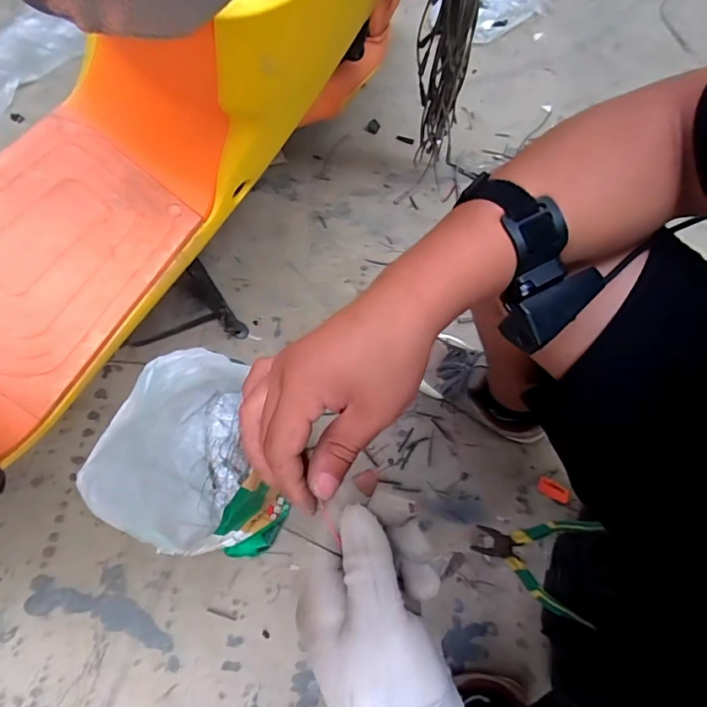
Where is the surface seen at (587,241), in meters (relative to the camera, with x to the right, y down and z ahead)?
(0.152, -0.073, 0.319)

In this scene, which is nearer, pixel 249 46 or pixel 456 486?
pixel 249 46

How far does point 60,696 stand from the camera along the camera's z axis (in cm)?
68.4

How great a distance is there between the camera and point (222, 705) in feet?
2.237

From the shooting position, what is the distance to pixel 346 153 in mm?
1038

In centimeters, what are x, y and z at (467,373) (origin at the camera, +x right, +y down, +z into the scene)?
(17.2, 3.0, 74.0)

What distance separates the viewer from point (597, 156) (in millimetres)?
299

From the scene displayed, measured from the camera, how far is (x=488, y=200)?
30.1 cm

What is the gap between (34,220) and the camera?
0.616 metres

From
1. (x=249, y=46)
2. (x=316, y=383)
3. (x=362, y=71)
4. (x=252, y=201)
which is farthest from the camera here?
(x=252, y=201)

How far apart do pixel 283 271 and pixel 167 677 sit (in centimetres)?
67.1

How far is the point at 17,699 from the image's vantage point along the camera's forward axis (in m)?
0.685

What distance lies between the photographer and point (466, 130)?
104.4 centimetres

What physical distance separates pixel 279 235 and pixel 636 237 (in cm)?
73.4

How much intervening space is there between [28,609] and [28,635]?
0.111ft

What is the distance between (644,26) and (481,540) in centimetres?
125.5

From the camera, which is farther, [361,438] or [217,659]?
[217,659]

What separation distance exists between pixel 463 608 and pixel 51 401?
0.631 metres

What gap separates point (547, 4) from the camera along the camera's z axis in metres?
1.209

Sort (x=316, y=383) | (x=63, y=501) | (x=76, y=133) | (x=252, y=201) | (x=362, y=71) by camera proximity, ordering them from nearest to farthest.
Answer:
(x=316, y=383) < (x=76, y=133) < (x=63, y=501) < (x=362, y=71) < (x=252, y=201)

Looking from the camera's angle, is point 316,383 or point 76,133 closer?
point 316,383

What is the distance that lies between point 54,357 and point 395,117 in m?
0.860

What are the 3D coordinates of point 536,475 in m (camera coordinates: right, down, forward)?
(0.293, 0.196, 0.787)
